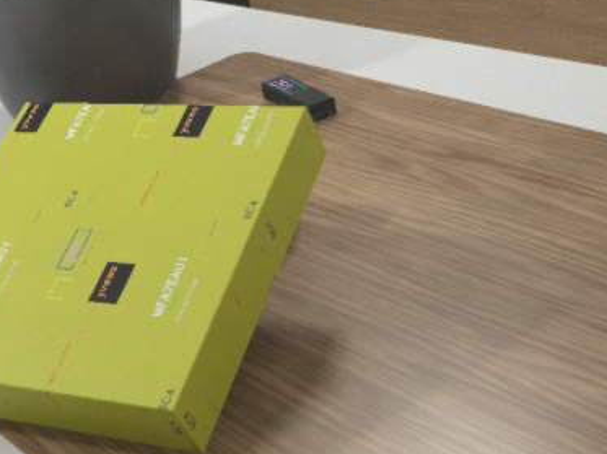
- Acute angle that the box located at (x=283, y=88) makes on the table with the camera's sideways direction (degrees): 60
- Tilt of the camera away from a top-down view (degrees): 63
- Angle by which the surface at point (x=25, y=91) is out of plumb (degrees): 15
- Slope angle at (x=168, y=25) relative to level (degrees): 78
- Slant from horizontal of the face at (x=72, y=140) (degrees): 22
